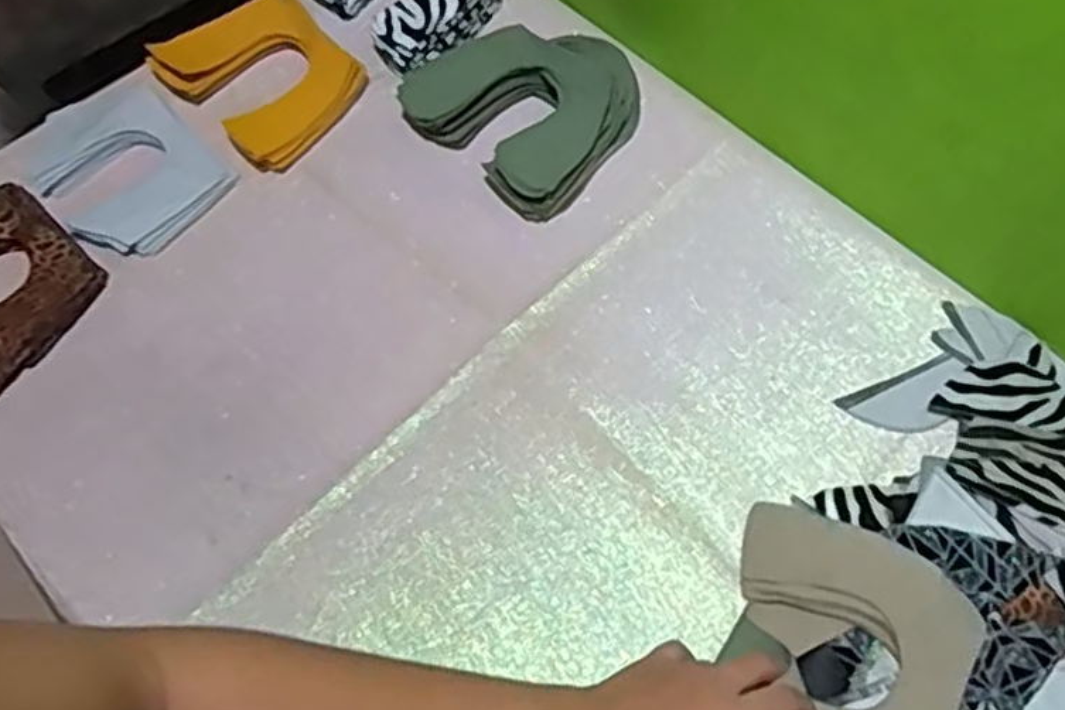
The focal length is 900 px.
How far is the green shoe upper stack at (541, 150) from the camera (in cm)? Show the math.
Edge pixels: (408, 72), (572, 203)
Physical span ≈ 17.7 cm
Span in pixels = sqrt((572 - 408)^2 + (203 - 72)^2) = 210 px
Distance = focal length * physical span / span in pixels = 900 * 17.7 / 210 = 75.9 cm
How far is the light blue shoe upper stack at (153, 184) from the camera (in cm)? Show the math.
Edge pixels: (59, 113), (181, 234)
Physical span ≈ 13.9 cm
Span in pixels = sqrt((181 - 59)^2 + (234 - 113)^2) = 172 px
Distance = focal length * physical span / span in pixels = 900 * 13.9 / 172 = 72.7 cm
